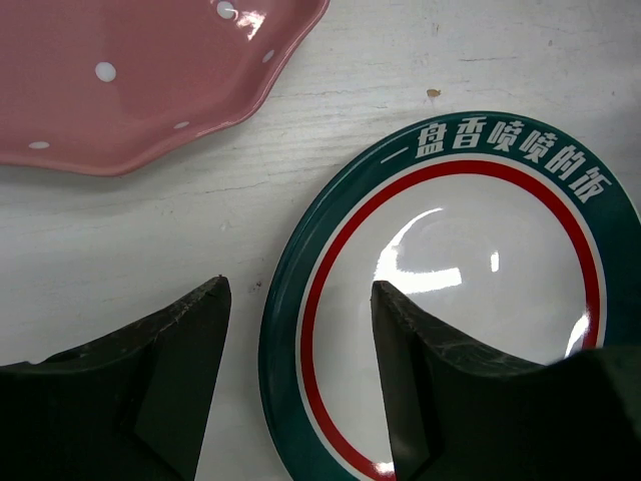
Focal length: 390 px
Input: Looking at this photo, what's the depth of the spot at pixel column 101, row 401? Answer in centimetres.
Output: 6.2 centimetres.
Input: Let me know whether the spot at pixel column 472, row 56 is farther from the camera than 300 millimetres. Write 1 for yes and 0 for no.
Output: 0
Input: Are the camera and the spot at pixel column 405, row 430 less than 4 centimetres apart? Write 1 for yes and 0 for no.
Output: 0
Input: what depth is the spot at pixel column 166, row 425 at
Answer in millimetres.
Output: 88 millimetres.
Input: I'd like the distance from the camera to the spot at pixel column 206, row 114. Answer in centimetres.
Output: 14.3 centimetres.
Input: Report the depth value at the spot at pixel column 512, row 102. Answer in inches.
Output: 7.6 inches.
